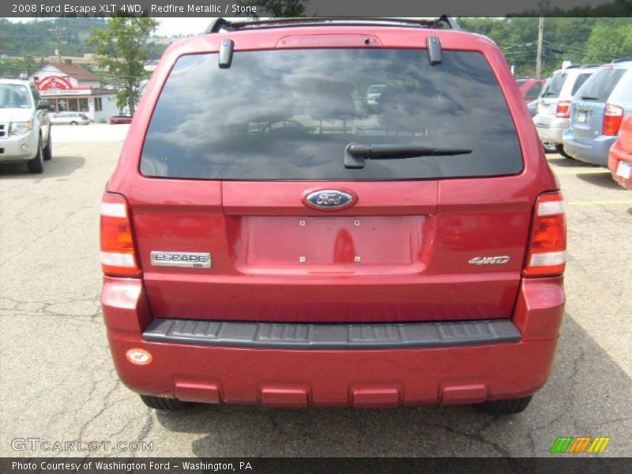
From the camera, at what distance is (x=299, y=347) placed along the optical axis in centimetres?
225

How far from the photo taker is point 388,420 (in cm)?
307

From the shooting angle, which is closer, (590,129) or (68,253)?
(68,253)

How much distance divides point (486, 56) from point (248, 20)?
1.41 m

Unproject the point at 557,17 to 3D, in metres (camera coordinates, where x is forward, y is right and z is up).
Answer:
(50.19, 21.54, 19.57)

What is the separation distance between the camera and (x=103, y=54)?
57.8 metres

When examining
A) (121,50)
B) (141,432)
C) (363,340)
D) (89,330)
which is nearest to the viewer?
(363,340)

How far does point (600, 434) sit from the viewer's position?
2.90m

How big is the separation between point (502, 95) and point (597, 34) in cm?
6441

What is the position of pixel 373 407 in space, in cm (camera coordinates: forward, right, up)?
(239, 24, -72)

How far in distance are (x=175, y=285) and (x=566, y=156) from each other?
39.6ft

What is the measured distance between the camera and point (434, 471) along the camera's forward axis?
8.70 ft

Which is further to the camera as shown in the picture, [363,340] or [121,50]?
[121,50]

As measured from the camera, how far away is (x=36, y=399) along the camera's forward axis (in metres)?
3.28

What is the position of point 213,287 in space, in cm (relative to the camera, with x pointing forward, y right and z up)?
(235, -43, -21)

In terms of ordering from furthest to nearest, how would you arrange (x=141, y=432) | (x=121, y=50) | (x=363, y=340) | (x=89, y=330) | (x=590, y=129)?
(x=121, y=50) > (x=590, y=129) > (x=89, y=330) > (x=141, y=432) > (x=363, y=340)

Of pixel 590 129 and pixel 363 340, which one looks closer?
pixel 363 340

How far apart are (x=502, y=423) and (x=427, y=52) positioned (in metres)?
1.98

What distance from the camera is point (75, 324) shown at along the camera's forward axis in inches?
169

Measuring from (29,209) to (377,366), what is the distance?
750 centimetres

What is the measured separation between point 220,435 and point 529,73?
6924 cm

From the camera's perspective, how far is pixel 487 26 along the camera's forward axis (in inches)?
1988

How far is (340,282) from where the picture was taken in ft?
7.61
